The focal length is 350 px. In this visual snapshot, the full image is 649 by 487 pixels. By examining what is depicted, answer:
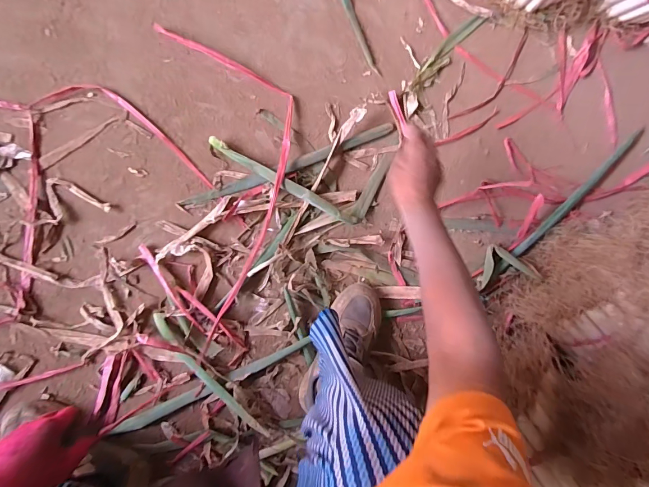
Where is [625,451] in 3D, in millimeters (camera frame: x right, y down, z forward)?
(399, 276, 473)

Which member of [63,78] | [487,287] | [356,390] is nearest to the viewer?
[356,390]

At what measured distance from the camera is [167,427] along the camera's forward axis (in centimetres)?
65.3

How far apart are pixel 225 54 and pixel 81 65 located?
232 mm

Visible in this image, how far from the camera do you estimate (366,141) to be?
25.77 inches

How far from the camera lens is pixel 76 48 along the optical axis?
573mm

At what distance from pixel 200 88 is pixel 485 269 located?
0.630 m

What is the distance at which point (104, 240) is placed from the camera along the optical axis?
1.984 feet

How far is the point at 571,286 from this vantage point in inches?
24.77

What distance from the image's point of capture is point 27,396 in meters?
0.605

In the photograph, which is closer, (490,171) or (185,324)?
(185,324)

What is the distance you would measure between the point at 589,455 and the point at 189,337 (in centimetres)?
63.9

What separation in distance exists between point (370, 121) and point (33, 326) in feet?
2.245

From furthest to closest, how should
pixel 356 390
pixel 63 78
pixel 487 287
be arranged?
pixel 487 287
pixel 63 78
pixel 356 390

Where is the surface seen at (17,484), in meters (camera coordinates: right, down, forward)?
(-0.295, 0.231, 0.342)

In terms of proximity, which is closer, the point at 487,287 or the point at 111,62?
the point at 111,62

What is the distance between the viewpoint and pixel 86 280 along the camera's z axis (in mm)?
610

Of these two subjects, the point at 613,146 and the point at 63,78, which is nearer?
the point at 63,78

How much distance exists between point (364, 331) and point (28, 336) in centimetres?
57.6

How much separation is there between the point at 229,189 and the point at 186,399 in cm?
39.1

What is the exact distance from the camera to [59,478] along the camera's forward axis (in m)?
0.372

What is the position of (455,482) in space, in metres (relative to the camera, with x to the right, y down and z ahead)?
(0.081, 0.148, 0.221)

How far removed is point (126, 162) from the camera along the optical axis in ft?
1.976
